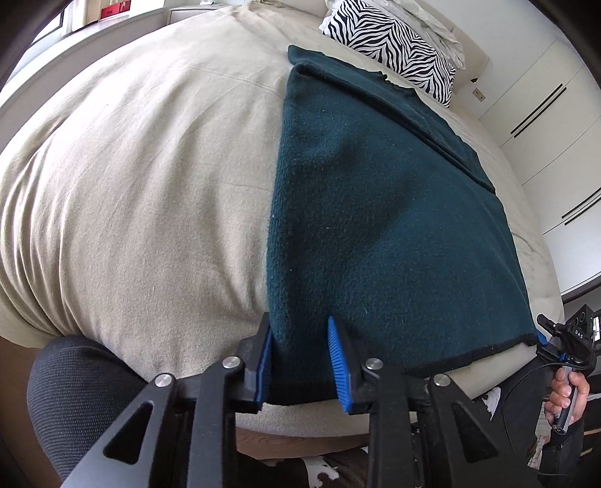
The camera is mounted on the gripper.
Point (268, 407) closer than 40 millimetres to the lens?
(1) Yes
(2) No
(2) No

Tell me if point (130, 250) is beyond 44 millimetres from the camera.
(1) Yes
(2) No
(1) Yes

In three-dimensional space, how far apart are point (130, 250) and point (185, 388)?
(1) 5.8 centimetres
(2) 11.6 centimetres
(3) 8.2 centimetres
(3) 8.2 centimetres

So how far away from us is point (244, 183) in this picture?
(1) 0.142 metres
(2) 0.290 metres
(1) 0.142 metres

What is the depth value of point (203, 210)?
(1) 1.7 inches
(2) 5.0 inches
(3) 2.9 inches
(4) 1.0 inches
(2) 5.0 inches

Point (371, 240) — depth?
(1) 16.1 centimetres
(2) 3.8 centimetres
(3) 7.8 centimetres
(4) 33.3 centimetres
(1) 16.1 centimetres

